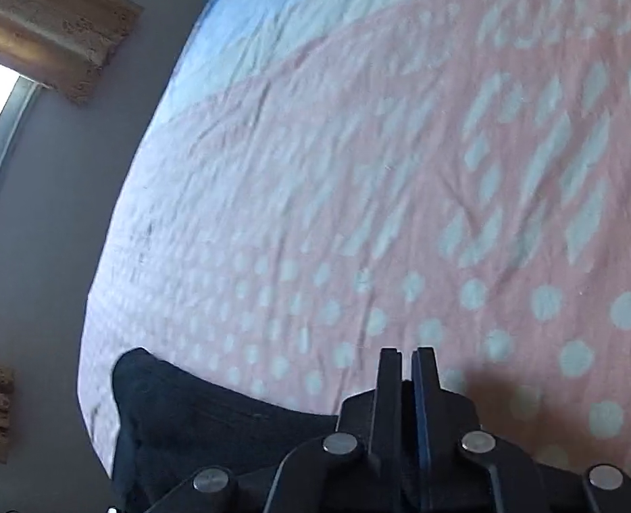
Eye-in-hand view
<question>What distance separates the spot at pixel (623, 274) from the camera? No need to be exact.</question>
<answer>approx. 9 centimeters</answer>
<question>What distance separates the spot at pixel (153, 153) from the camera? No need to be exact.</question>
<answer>approx. 49 centimeters</answer>
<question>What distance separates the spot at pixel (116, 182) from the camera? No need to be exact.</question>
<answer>approx. 126 centimeters</answer>
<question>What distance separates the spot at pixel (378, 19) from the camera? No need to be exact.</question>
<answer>approx. 21 centimeters</answer>
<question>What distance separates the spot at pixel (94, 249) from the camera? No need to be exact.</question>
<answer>approx. 124 centimeters</answer>
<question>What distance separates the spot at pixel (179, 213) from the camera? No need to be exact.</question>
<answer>approx. 34 centimeters</answer>
